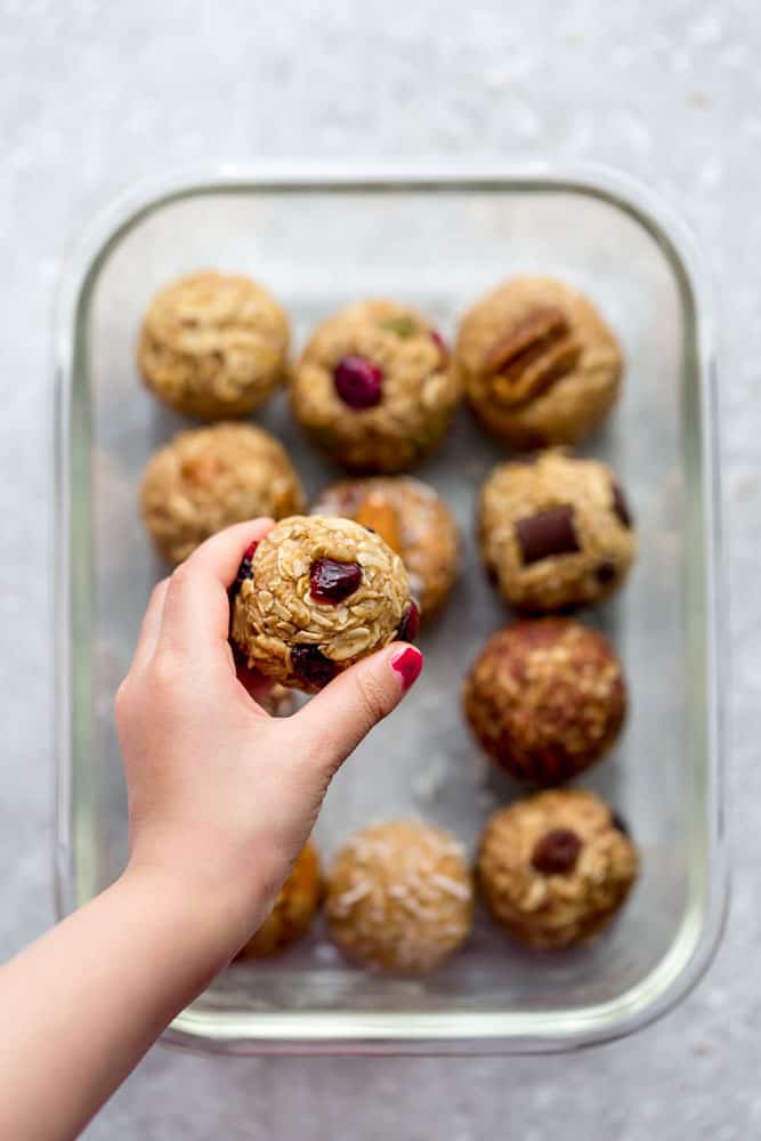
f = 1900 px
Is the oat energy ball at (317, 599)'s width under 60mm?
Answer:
yes
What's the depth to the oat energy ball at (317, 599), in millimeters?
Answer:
367mm
